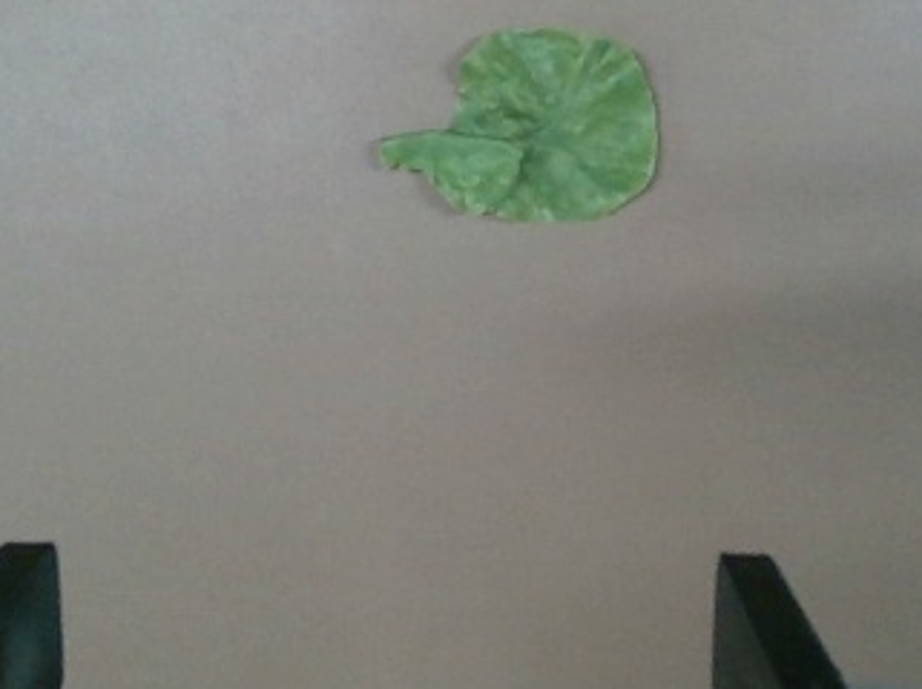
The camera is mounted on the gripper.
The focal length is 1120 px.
- At what distance from the camera does the leaf located at (550, 144) appear (cm)?
= 59.6
- gripper has to go left to reach the leaf located at (550, 144)? True or false?
= false
- Self-check: in my camera frame, up or down to aim at the leaf located at (550, 144)?
= up
